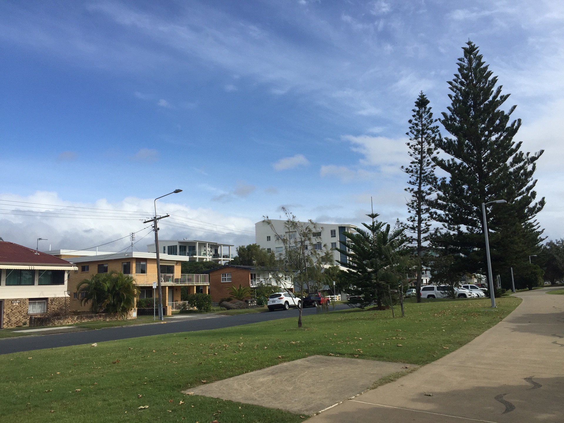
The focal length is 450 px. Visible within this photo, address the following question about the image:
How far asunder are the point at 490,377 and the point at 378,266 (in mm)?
15605

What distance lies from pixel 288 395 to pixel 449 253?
3513 centimetres

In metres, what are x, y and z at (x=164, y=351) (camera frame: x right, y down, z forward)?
(-3.08, 3.66, 11.77)

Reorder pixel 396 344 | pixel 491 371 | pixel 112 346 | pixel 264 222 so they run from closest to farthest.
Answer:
pixel 491 371, pixel 396 344, pixel 112 346, pixel 264 222

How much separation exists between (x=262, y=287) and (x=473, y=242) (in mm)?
24554

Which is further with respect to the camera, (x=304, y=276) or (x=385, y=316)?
(x=385, y=316)

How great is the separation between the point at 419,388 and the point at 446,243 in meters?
33.8

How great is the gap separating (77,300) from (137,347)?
35.6 metres

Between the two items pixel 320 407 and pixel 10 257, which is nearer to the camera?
pixel 320 407

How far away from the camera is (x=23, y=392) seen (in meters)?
7.29

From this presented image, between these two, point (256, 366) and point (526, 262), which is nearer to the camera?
point (256, 366)

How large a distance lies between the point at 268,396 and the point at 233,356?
145 inches

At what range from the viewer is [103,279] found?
32.2 meters

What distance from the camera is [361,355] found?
9.58 metres

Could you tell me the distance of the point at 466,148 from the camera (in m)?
36.8

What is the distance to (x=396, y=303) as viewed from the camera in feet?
82.9

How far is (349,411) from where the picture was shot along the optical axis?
5.61 meters

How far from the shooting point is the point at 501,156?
3628 centimetres

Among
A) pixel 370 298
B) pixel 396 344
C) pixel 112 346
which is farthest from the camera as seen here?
pixel 370 298

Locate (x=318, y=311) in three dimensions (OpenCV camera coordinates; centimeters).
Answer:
(190, 526, 2364)

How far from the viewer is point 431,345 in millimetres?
10547

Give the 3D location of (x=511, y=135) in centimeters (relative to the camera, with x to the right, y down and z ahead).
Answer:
(1865, -614, 3656)

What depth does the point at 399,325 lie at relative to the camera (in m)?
15.4
